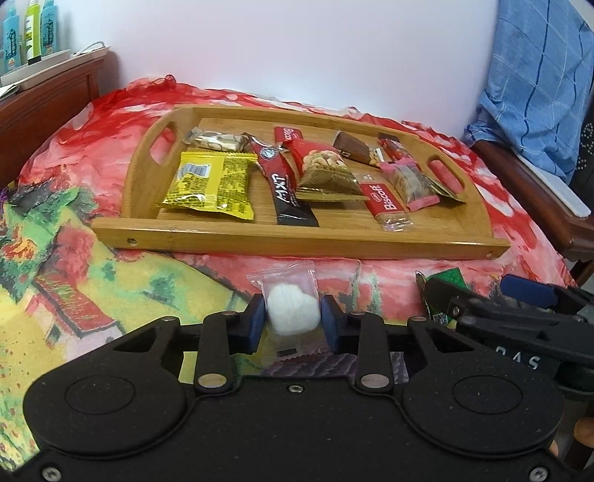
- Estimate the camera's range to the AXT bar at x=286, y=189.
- 22.7cm
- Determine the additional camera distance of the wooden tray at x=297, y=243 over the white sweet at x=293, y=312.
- 4.9cm
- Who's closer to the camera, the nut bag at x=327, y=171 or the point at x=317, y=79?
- the nut bag at x=327, y=171
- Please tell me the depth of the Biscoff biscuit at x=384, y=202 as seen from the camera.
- 25.1cm
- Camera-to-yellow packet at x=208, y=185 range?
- 21.2cm
